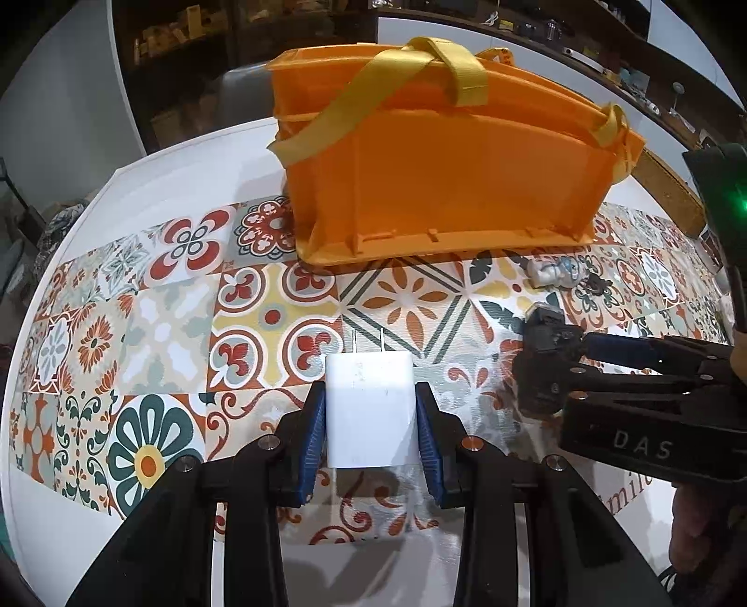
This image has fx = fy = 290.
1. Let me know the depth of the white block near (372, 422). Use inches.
4.0in.
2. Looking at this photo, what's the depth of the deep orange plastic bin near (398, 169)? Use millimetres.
150mm.
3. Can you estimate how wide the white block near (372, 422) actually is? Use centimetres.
3.4cm.
